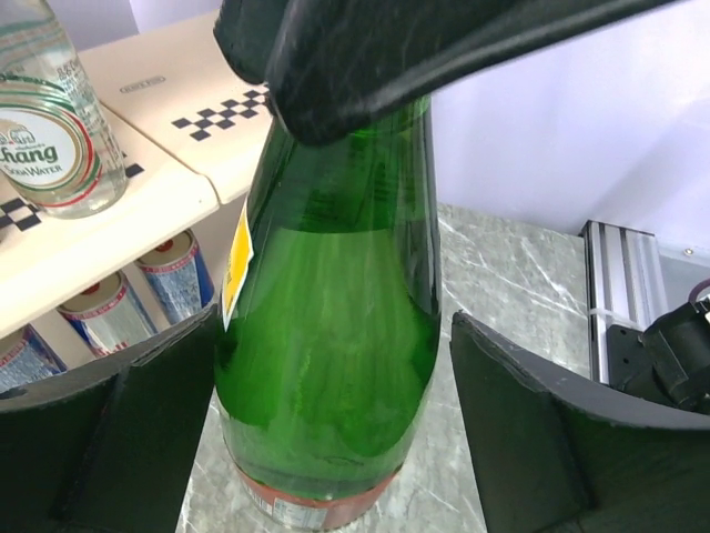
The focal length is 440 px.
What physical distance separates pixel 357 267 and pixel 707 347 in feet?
1.243

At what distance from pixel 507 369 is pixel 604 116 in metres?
0.556

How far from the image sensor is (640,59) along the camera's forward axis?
477mm

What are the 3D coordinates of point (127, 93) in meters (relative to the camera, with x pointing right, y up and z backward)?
(-0.196, 0.152, -0.372)

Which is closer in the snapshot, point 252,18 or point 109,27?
point 252,18

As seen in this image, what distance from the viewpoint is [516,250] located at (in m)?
0.596

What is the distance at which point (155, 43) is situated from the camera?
43.2cm

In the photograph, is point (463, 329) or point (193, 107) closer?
point (463, 329)

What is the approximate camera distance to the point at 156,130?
0.340m

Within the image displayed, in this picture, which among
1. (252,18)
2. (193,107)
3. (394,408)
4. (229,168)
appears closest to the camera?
(252,18)

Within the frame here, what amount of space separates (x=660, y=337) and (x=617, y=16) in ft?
1.291

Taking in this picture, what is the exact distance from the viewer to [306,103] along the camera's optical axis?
0.212ft

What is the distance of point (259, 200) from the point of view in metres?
0.098

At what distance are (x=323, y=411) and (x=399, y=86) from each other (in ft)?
0.253

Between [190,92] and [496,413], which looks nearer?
[496,413]

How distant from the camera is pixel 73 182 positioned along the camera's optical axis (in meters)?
0.254

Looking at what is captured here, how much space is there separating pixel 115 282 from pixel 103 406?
0.286 metres

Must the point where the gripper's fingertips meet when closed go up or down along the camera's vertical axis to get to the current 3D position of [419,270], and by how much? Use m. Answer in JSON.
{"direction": "up", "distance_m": 0.017}

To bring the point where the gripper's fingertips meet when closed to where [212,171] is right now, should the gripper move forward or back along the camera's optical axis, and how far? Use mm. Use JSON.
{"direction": "forward", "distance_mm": 160}

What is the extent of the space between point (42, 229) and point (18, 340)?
88 mm

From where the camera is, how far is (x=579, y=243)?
612mm

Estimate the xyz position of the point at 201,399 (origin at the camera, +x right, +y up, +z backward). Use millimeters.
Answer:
(-45, -39, -129)

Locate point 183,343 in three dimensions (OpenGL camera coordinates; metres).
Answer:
(-0.045, -0.020, -0.116)

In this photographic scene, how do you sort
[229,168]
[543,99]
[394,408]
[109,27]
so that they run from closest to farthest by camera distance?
[394,408] → [229,168] → [543,99] → [109,27]

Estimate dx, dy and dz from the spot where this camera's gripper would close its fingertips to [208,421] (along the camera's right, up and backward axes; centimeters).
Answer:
(-13.6, -13.1, -27.3)

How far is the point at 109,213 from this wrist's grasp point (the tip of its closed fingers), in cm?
20.6

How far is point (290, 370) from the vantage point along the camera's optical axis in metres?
0.104
